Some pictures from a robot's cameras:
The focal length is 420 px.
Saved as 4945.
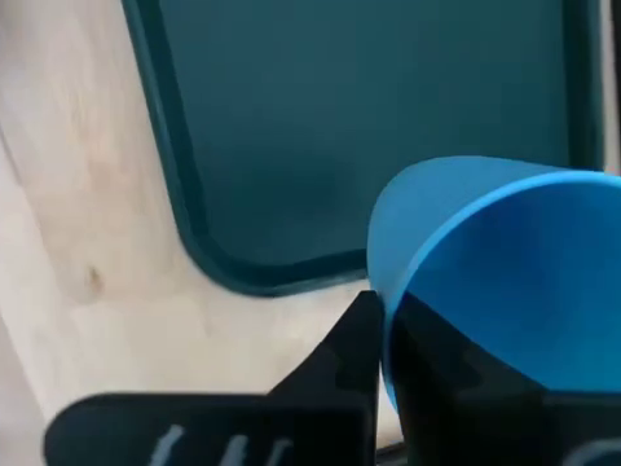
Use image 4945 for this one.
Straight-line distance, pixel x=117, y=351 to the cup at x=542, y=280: 0.32 m.
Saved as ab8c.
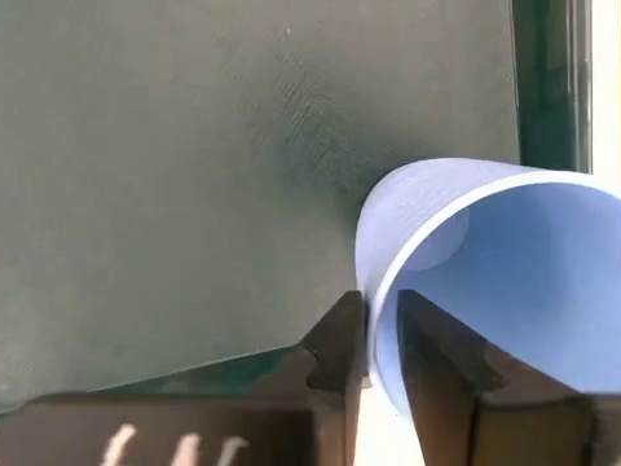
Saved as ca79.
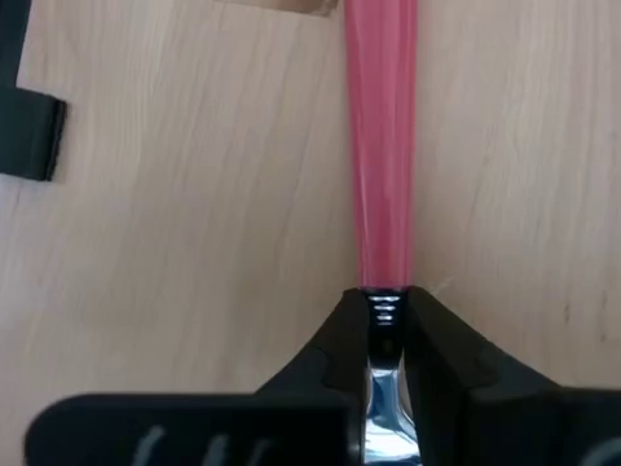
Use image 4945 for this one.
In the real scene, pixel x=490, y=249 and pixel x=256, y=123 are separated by 0.21 m, point to point.
